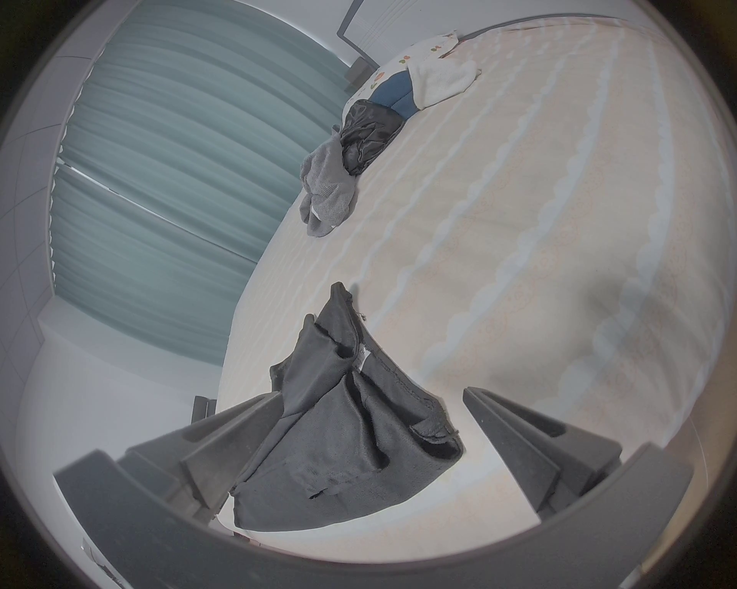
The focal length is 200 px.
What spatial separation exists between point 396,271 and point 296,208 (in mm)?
893

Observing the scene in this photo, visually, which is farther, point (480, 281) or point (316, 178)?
point (316, 178)

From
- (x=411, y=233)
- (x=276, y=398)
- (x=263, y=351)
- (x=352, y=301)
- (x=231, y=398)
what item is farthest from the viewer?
(x=231, y=398)

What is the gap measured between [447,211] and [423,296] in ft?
0.300

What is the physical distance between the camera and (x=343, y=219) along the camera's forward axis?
36.8 centimetres

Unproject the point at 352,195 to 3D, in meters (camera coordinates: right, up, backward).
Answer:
(-0.030, 0.192, -0.360)

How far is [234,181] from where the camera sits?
1.159 m

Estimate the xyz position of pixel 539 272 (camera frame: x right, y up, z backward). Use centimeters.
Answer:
(11.0, 1.5, -10.3)

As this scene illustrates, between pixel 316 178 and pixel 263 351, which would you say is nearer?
pixel 316 178

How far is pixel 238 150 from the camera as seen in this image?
1042mm

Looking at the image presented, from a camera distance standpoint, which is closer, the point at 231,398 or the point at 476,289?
the point at 476,289

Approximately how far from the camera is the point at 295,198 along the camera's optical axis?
1.402 metres

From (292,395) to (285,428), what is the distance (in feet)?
0.156

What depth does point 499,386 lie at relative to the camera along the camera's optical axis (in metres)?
0.099

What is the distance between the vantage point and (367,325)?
20.8cm

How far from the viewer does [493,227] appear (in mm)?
139

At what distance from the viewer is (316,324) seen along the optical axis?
262 millimetres

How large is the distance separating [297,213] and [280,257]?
26.2 cm

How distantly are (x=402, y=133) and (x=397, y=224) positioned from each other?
0.278m

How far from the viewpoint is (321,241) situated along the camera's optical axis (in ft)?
1.345

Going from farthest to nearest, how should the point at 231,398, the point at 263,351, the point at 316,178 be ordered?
1. the point at 231,398
2. the point at 263,351
3. the point at 316,178

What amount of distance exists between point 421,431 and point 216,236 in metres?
1.838

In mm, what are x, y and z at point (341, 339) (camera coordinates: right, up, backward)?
(-30, -50, -219)
